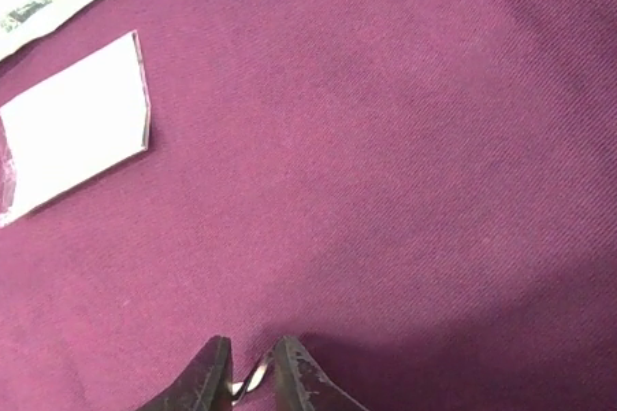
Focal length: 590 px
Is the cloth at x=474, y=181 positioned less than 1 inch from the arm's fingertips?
no
